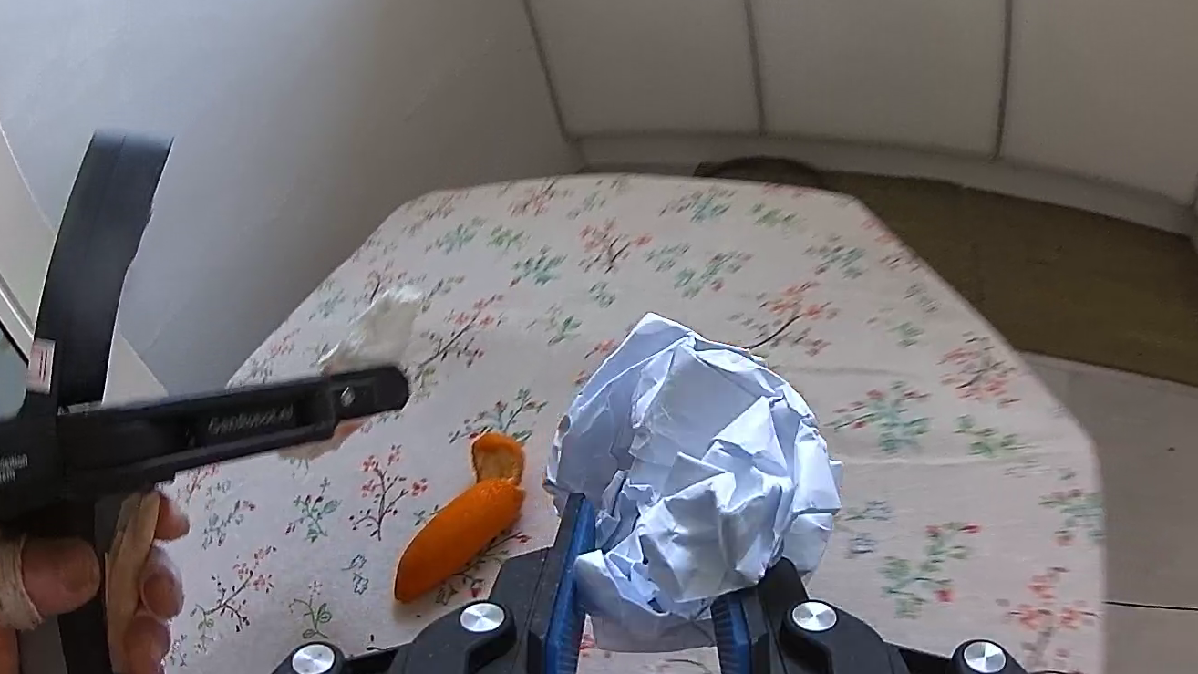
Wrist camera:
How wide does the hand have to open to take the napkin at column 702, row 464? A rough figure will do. Approximately 0.05 m.
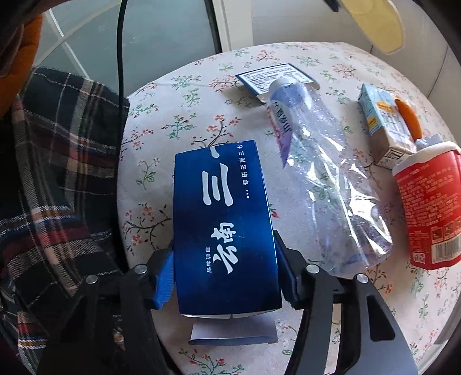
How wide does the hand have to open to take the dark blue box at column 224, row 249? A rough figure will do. Approximately 0.05 m.
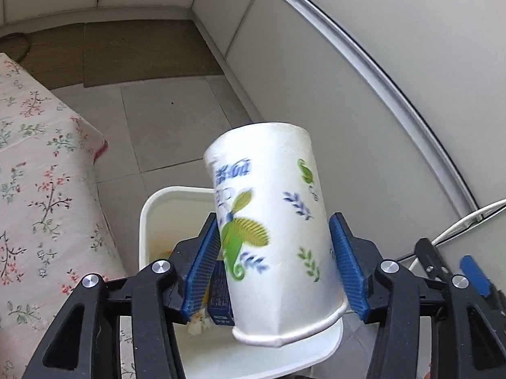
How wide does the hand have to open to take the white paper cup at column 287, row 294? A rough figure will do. Approximately 0.04 m.
